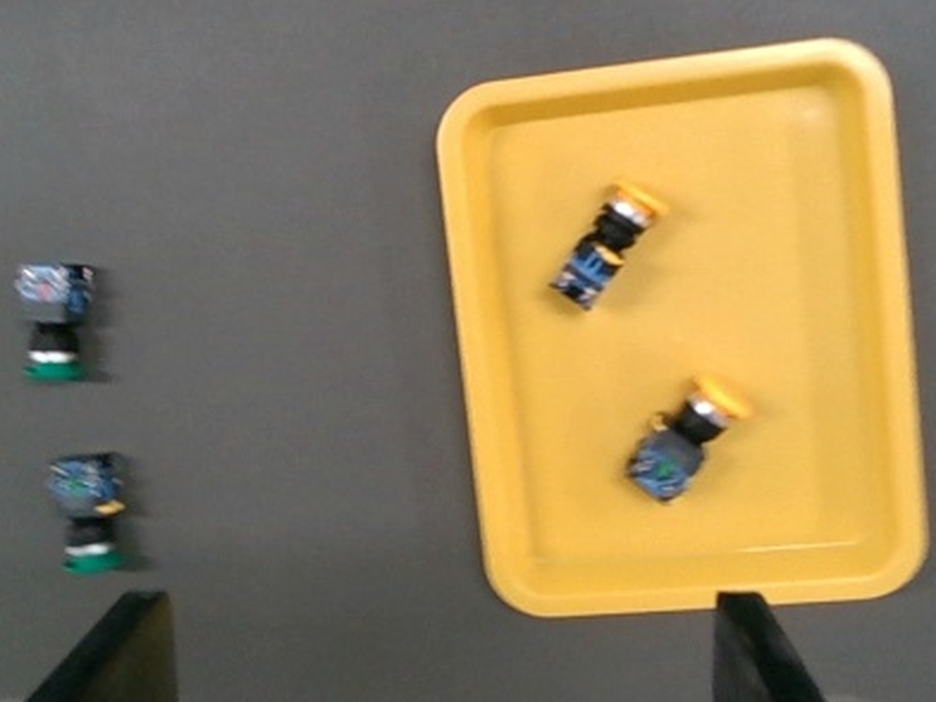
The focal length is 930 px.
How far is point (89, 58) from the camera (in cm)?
61.4
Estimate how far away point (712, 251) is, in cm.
57.3
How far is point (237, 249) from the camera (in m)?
0.613
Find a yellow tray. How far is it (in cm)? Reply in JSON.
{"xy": [770, 285], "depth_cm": 57.1}
